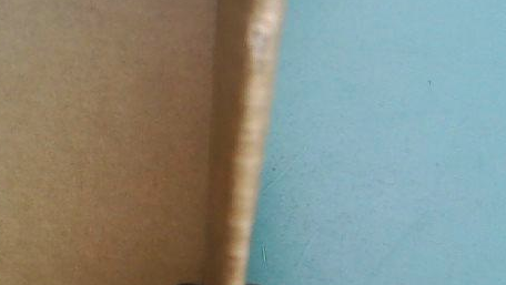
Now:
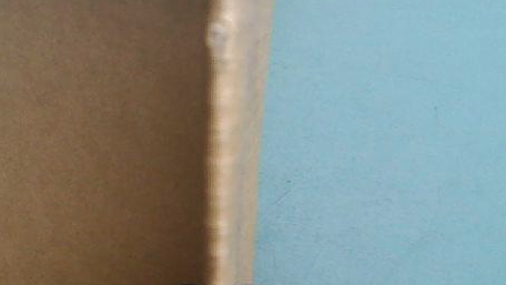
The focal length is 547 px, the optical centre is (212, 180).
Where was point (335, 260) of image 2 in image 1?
[326, 247]
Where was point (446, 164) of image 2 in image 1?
[443, 141]
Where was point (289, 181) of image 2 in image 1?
[275, 169]
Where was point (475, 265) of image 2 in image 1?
[479, 246]
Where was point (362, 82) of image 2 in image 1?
[349, 62]
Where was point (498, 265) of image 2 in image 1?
[505, 245]
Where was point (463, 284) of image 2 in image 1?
[465, 267]
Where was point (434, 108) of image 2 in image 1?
[428, 83]
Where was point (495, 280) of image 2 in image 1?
[502, 261]
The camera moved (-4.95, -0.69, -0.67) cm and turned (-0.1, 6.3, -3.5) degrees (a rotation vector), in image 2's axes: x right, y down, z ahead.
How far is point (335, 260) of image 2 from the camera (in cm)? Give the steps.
Same point in image 1: (326, 247)
Lens distortion: small
Corrected for the turn = (326, 247) rotated by (0.1, -6.3, 3.5) degrees = (260, 250)
Disparity in x = 260 - 335 = -75 px
Pixels from centre = 260 - 212 = 48 px
Depth = (focal length * move right - pixels from centre * move ahead) / disparity = (547 * (-4.95) - 48 * (-0.67)) / (-75) = (-2707.65 - (-32.16)) / (-75) = -2675.49 / (-75) = 35.7 cm
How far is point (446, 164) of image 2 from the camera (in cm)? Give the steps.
Same point in image 1: (443, 141)
Lens distortion: small
Corrected for the turn = (443, 141) rotated by (0.1, -6.3, 3.5) degrees = (377, 153)
Disparity in x = 377 - 446 = -69 px
Pixels from centre = 377 - 212 = 165 px
Depth = (focal length * move right - pixels from centre * move ahead) / disparity = (547 * (-4.95) - 165 * (-0.67)) / (-69) = (-2707.65 - (-110.55)) / (-69) = -2597.1 / (-69) = 37.6 cm
